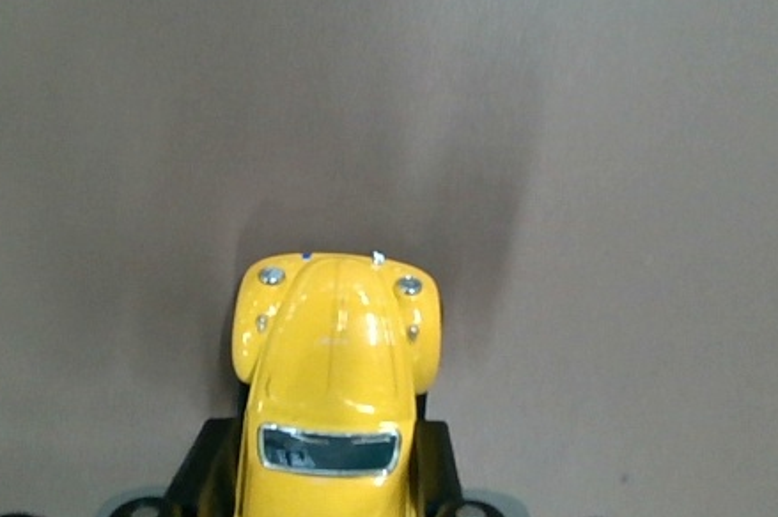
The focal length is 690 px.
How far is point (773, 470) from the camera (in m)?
0.183
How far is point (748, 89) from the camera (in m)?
0.174
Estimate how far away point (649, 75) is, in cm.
17.2
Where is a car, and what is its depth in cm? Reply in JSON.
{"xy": [330, 464], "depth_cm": 13.5}
